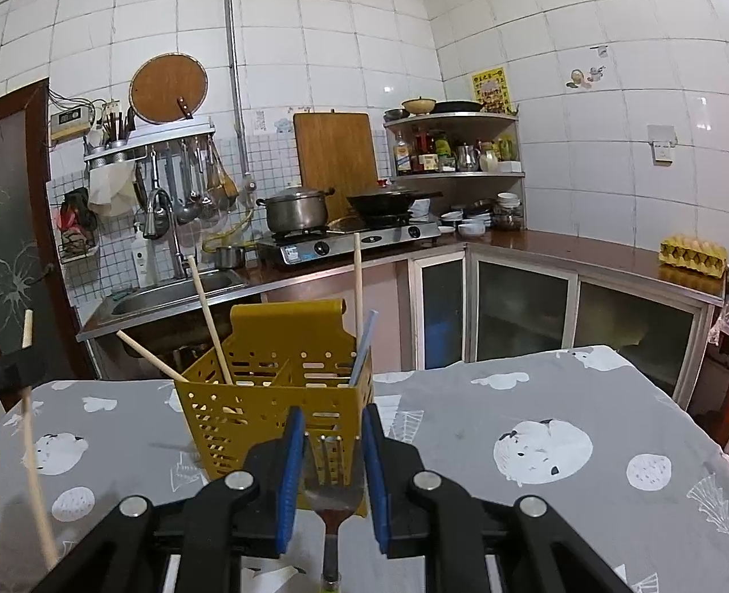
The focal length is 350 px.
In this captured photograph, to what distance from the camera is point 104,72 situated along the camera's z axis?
101.7 cm

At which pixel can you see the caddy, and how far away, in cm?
(272, 398), 23.4 cm

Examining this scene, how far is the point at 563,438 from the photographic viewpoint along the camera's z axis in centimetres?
30.7

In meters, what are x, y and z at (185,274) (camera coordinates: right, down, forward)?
(-0.743, -0.103, 1.332)

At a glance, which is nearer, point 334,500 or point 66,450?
point 334,500

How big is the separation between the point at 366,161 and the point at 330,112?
32.7 centimetres

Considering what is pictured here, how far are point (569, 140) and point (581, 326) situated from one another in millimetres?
962

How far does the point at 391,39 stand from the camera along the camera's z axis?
1.736 m

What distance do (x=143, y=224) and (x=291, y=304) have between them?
52.61 inches

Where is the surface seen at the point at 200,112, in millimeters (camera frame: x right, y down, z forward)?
(-717, -856, 1319)

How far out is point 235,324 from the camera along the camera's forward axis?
30.5 centimetres

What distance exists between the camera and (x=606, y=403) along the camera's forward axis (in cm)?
34.5

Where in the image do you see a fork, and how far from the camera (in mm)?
[329,484], 105 mm

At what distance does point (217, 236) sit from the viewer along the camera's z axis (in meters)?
1.429

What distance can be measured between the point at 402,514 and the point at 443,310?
58.43 inches

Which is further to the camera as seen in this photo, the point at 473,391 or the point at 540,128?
the point at 540,128

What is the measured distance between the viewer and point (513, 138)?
1672mm

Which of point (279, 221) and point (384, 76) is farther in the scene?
point (384, 76)

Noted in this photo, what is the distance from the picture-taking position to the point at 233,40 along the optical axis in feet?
4.223
